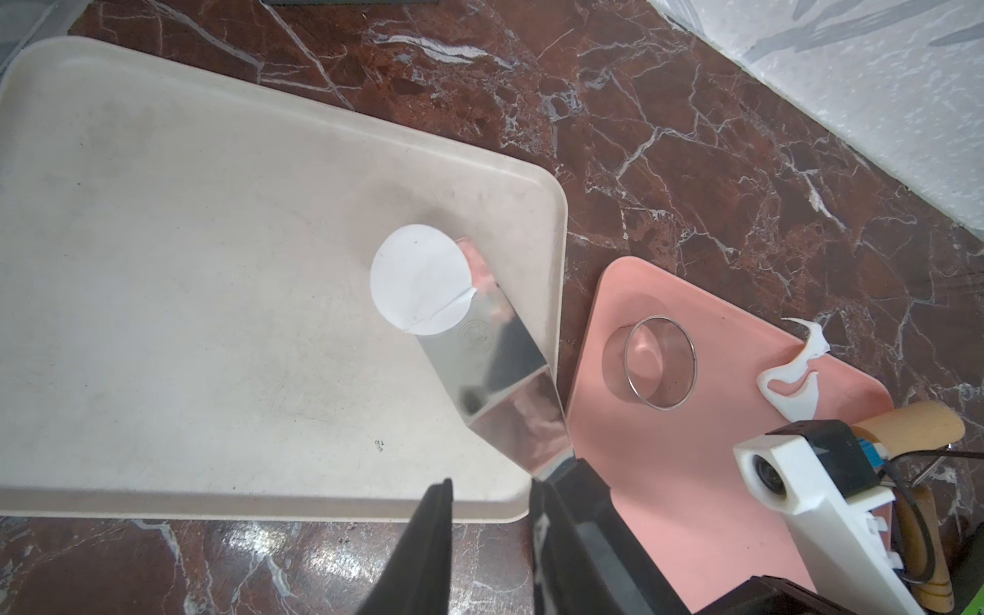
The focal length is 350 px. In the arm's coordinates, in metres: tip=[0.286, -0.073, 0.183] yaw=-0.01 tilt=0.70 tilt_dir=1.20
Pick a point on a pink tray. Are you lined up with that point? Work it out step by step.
Pink tray: at (712, 536)
Going straight down, the gripper lands at: (424, 421)
Offset right in the picture ≈ 0.255 m
Offset up in the picture ≈ -0.102 m
Picture right, in the arm's axes = (cos(yaw), sin(yaw)) = (cos(-0.01), sin(-0.01)) = (1.000, -0.010)
Picture up, in the arm's axes = (-sin(yaw), cos(yaw)) = (0.010, 1.000)
Move = offset right × picture right + offset up × picture up = 0.255 × (1.000, -0.010) + (-0.102) × (0.010, 1.000) = (0.254, -0.105) m
Goal = tip + move = (0.286, -0.073) + (0.254, -0.105) = (0.540, -0.178) m
Distance to move = √(0.254² + (-0.105)²) = 0.275 m
Lined up (within 0.02 m)? 0.275 ≥ 0.02, so no
